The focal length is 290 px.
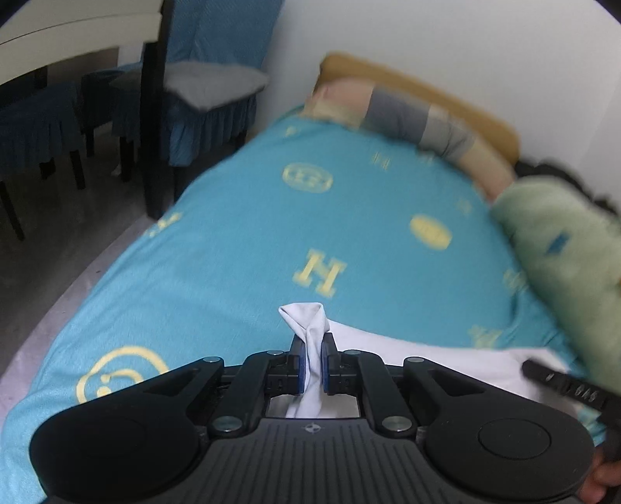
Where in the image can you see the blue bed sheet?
[240,240]

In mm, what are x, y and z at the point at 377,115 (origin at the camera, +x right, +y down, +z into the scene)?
(162, -392, 645)

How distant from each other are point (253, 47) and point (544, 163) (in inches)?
45.62

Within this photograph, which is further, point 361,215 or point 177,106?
point 177,106

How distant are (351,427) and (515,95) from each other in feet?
4.30

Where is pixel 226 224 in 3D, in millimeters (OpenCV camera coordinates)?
(-97, -51, 309)

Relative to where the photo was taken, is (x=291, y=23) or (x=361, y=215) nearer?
(x=361, y=215)

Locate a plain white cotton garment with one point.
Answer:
[419, 353]

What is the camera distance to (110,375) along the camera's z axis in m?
0.16

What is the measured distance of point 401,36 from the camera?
79.6 cm

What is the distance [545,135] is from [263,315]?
133.8cm

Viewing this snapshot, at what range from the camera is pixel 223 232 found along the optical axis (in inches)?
11.75

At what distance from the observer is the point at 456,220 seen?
1.550ft

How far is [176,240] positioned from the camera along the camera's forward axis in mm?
277

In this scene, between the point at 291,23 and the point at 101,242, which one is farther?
the point at 291,23

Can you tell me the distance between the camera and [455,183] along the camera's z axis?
2.025 ft

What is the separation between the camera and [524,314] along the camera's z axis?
35.9cm

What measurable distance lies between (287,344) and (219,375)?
0.14 m

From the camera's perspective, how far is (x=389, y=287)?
0.30m
